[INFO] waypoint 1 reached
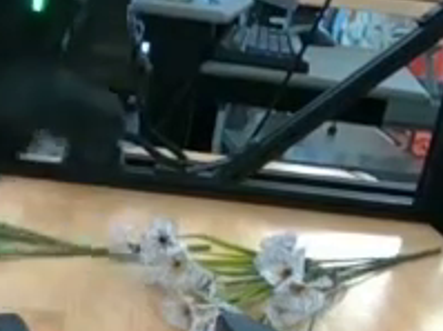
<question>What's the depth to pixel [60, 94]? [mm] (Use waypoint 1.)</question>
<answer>308 mm</answer>
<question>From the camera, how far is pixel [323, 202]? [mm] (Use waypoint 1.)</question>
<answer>806 mm</answer>
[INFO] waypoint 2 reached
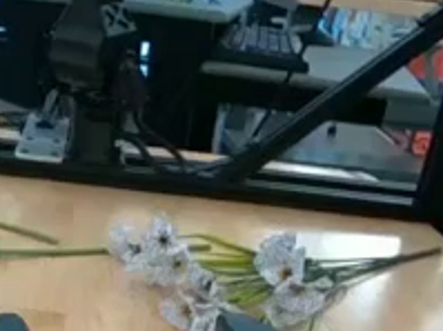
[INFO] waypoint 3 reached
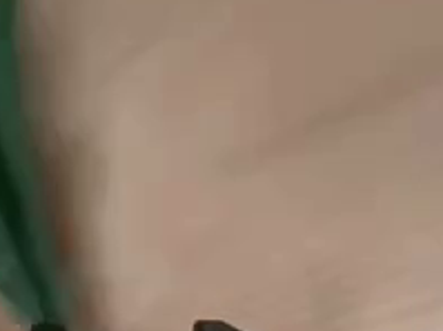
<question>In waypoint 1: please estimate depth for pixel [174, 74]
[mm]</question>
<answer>1238 mm</answer>
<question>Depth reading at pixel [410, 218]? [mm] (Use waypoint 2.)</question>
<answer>819 mm</answer>
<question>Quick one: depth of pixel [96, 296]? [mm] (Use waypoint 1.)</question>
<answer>512 mm</answer>
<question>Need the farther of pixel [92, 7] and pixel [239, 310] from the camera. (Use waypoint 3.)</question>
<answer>Pixel [239, 310]</answer>
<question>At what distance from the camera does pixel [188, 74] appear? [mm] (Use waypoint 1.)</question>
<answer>1242 mm</answer>
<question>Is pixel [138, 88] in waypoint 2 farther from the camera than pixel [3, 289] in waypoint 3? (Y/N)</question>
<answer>Y</answer>
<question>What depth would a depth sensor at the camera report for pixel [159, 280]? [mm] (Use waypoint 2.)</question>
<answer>528 mm</answer>
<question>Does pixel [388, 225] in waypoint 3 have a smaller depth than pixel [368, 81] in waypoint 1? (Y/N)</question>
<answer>Y</answer>
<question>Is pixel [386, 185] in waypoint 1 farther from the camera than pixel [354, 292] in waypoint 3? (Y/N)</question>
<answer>Y</answer>
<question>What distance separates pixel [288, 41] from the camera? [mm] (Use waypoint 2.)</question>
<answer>1455 mm</answer>
